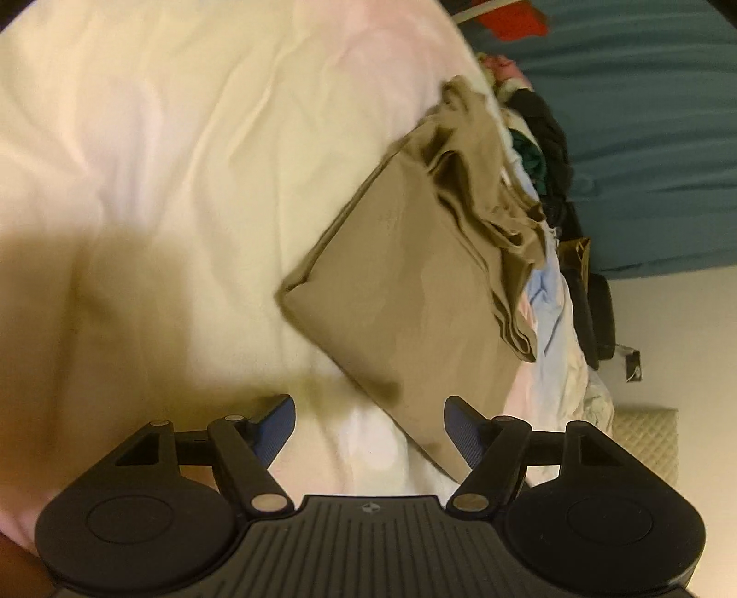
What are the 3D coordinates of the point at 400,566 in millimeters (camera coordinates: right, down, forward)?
(4, 41, 48)

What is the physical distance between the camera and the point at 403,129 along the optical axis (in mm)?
276

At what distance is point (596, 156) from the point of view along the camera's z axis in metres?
1.355

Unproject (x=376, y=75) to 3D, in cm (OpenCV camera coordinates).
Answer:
(-0.1, -22.4, 25.7)

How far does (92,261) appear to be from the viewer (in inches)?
3.83

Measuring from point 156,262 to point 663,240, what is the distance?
7.727ft

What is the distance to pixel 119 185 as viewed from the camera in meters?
0.105

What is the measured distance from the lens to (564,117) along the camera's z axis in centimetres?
126.5

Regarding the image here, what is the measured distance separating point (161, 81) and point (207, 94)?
2.8 centimetres

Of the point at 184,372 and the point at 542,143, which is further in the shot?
the point at 542,143

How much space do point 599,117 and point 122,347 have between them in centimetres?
185.4

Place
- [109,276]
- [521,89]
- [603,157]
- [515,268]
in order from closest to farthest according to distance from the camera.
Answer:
[109,276]
[515,268]
[521,89]
[603,157]

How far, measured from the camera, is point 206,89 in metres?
0.136

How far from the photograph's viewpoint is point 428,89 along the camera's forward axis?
1.089 ft

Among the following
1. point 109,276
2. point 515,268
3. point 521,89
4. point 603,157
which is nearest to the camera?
point 109,276

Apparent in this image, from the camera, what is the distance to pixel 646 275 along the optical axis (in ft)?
5.908

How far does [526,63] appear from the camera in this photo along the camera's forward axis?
3.683ft

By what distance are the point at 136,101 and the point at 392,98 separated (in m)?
0.232

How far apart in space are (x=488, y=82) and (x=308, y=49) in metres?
1.213

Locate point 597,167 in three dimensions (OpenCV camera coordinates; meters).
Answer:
(1.129, -0.805, 1.403)

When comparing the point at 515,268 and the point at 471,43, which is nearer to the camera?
the point at 515,268

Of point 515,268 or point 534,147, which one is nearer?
point 515,268

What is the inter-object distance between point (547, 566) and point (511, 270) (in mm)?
314
